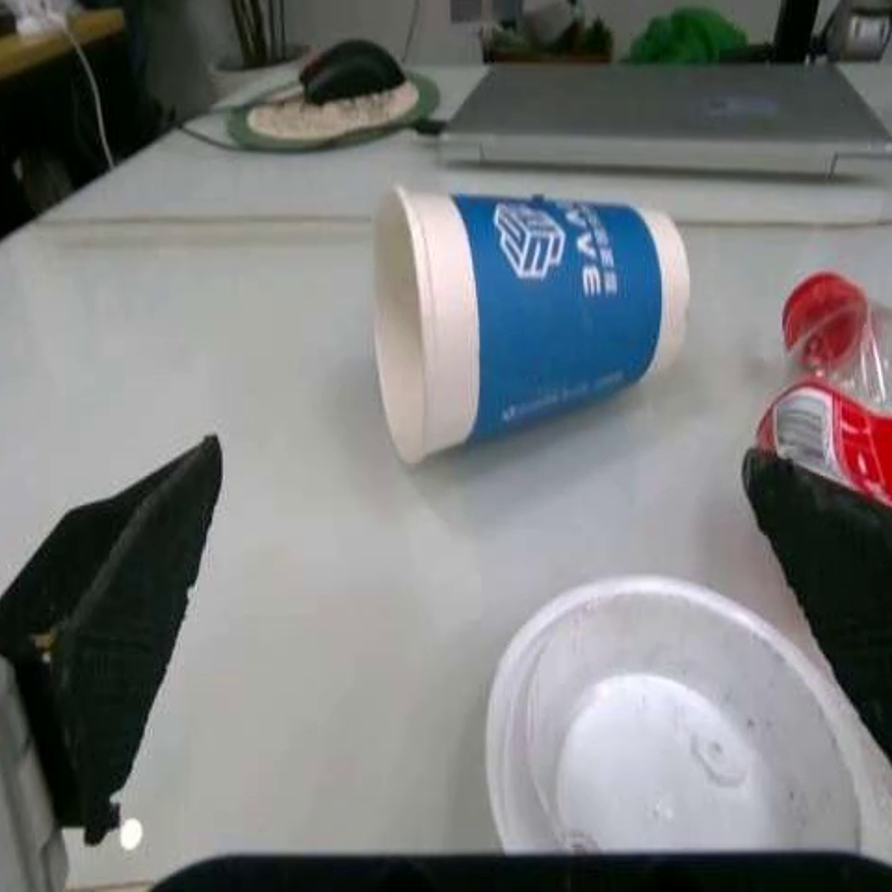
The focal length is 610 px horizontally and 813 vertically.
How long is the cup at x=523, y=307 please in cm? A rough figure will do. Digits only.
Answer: 13
